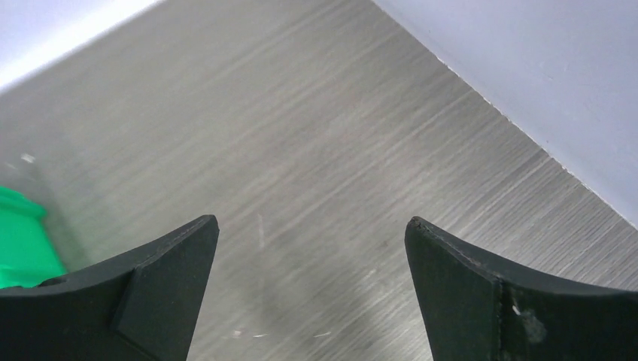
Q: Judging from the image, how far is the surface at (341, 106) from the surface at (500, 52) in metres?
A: 0.15
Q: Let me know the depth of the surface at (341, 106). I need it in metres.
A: 0.32
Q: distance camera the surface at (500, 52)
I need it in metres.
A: 0.28
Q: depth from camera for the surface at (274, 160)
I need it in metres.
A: 0.30
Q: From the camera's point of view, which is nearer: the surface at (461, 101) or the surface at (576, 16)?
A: surface at (576, 16)
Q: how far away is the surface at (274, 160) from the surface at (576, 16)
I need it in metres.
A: 0.25
